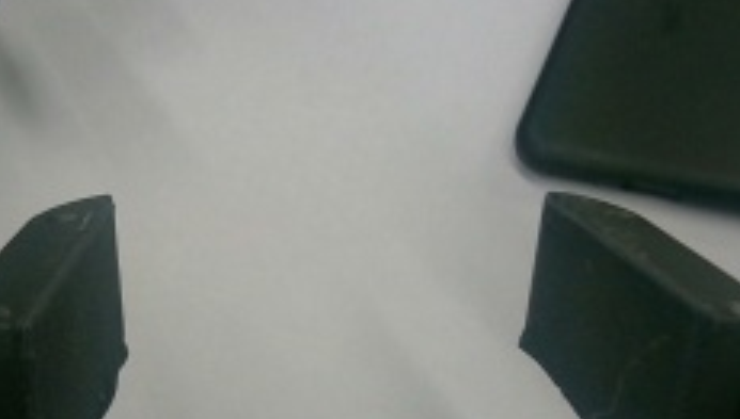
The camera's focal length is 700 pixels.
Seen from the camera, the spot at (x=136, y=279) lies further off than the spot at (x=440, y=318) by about 3.4cm.
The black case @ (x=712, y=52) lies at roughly 20.9cm from the camera.
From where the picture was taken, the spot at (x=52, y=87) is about 29.8cm away.
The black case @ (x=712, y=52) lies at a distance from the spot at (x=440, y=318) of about 10.5cm.
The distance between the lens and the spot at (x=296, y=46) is 26.9cm.
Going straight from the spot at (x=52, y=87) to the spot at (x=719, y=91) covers 25.3cm.
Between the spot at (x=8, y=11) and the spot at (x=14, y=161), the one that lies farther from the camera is the spot at (x=8, y=11).
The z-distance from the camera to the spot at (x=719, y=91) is 20.2cm.
